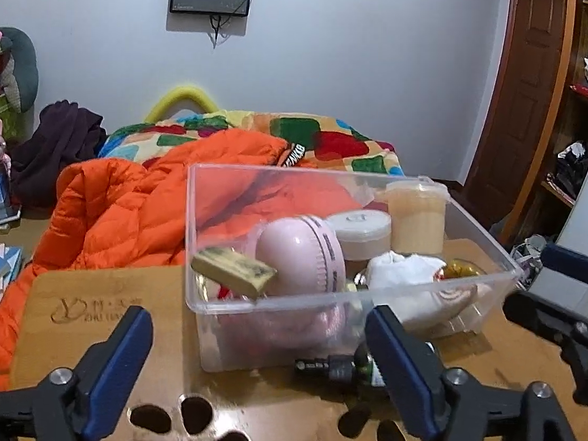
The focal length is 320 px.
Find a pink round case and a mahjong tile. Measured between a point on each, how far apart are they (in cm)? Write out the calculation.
Pink round case: at (302, 258), depth ≈ 16.7 cm
Mahjong tile: at (234, 271), depth ≈ 15.6 cm
Offset in the image plane ≈ 3.5 cm
Depth offset = 16.7 − 15.6 = 1.1 cm
Distance = √(offset in the image plane² + depth offset²) = √(3.5² + 1.1²) = 3.7 cm
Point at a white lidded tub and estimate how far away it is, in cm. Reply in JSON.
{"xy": [358, 227], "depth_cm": 27.7}
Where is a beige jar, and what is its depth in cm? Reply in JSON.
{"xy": [416, 221], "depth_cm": 26.9}
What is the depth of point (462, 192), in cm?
229.6
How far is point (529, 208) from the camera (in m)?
1.19
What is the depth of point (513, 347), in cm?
23.0
